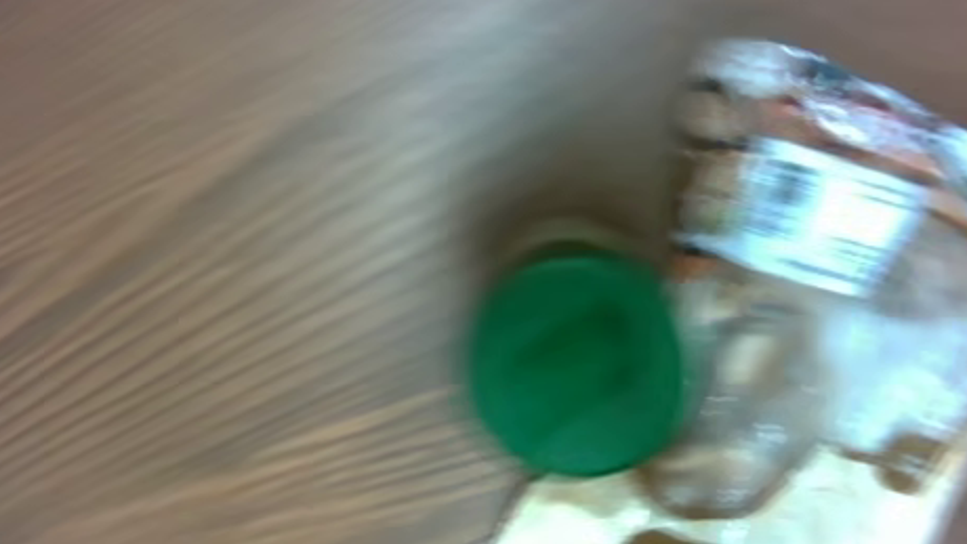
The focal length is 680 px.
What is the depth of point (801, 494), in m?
0.252
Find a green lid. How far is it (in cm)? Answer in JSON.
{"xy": [577, 349], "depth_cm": 18.4}
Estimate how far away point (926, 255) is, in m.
0.217
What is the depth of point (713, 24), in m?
0.226
